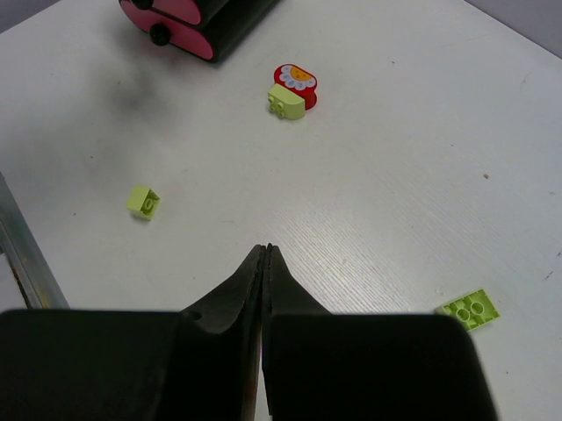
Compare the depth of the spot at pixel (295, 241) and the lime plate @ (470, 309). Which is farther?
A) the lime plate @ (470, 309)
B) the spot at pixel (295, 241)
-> B
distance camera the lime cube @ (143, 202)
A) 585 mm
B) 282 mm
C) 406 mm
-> C
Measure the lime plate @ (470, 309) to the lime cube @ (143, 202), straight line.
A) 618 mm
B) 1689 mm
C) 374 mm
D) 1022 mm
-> C
